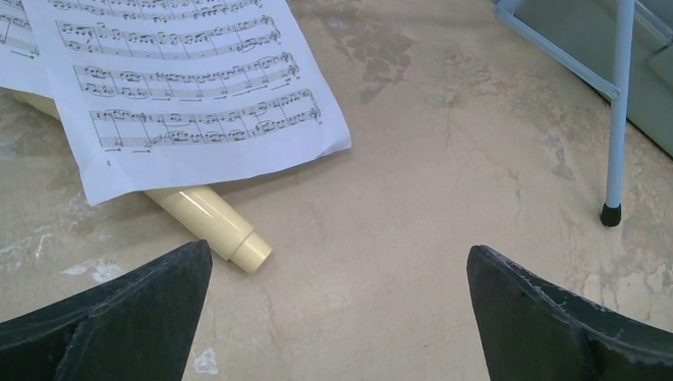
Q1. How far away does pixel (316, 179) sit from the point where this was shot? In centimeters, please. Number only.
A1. 38.5

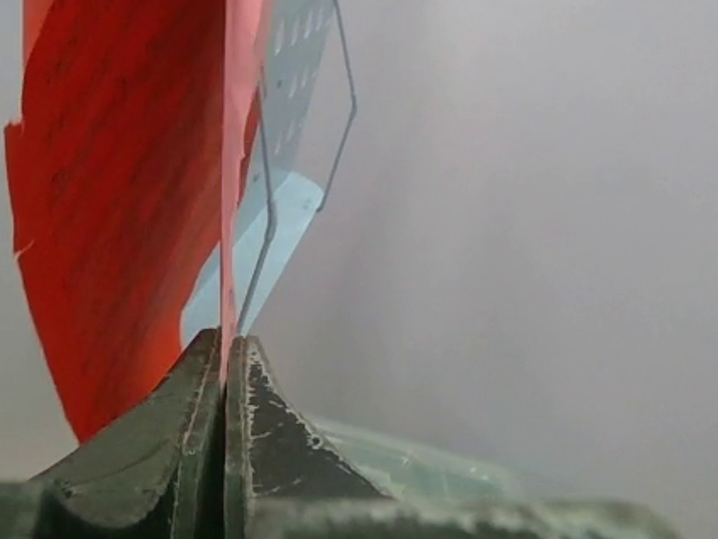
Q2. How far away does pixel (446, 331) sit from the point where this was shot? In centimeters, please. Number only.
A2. 90.1

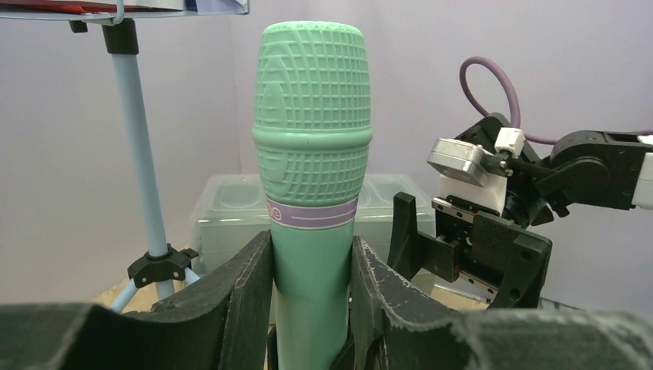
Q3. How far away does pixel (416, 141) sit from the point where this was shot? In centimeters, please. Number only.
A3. 67.7

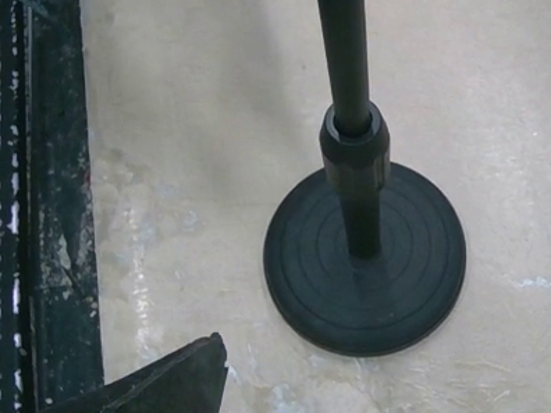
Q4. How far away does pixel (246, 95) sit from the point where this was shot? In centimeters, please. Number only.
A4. 38.4

